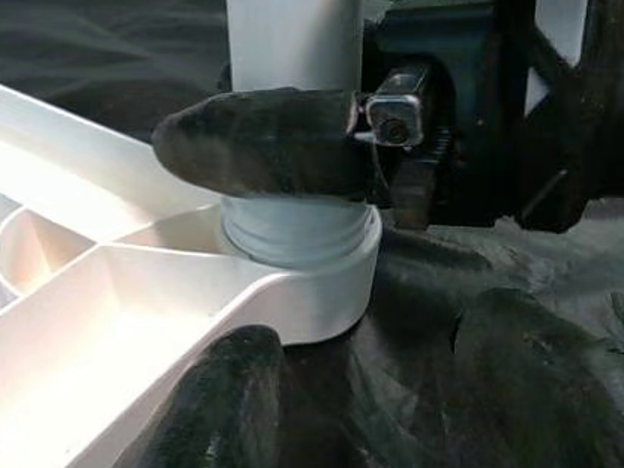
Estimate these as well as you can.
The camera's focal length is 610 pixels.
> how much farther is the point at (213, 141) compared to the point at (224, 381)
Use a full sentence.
Seen from the camera, the point at (213, 141) lies further off than the point at (224, 381) by about 0.064 meters.
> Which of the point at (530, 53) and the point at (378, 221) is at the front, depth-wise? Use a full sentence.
The nearer to the camera, of the point at (530, 53) and the point at (378, 221), is the point at (530, 53).
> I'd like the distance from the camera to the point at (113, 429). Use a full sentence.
Seen from the camera, the point at (113, 429) lies at a depth of 0.109 meters.
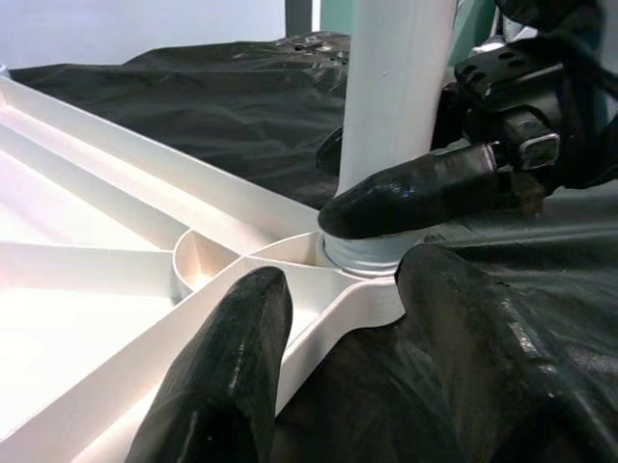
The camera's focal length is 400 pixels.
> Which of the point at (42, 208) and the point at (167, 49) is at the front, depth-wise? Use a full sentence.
The nearer to the camera, of the point at (42, 208) and the point at (167, 49), is the point at (42, 208).
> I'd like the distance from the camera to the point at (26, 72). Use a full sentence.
Seen from the camera, the point at (26, 72) lies at a depth of 0.452 meters.
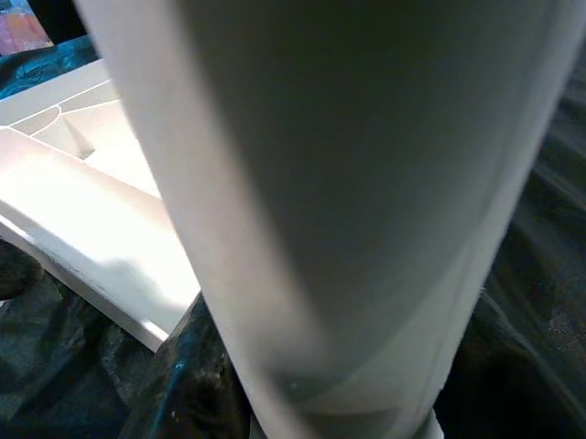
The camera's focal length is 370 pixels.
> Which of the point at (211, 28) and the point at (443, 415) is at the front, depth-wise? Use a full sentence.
The nearer to the camera, of the point at (211, 28) and the point at (443, 415), is the point at (211, 28).
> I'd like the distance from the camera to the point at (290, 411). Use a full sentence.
Seen from the camera, the point at (290, 411) lies at a depth of 0.061 meters.
